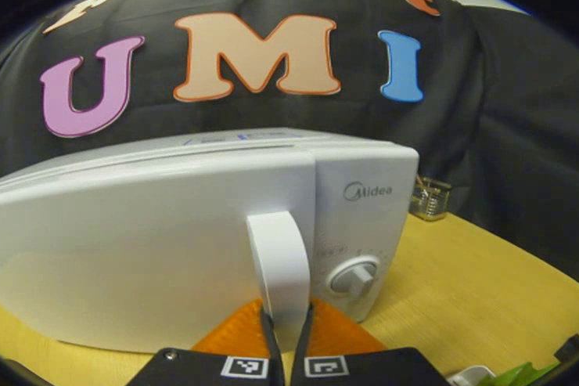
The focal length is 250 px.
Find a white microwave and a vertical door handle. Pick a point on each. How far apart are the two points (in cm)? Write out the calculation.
White microwave: at (131, 236), depth ≈ 11.0 cm
Vertical door handle: at (278, 261), depth ≈ 10.7 cm
Difference in the image plane ≈ 7.7 cm
Depth difference = 11.0 − 10.7 = 0.3 cm
Total distance = √(difference in the image plane² + depth difference²) = √(7.7² + 0.3²) = 7.7 cm
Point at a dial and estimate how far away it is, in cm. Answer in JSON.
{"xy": [351, 278], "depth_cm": 16.8}
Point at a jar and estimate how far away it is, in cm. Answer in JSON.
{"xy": [428, 199], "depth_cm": 47.8}
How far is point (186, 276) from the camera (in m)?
0.129
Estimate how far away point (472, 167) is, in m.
0.687
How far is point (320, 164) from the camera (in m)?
0.123
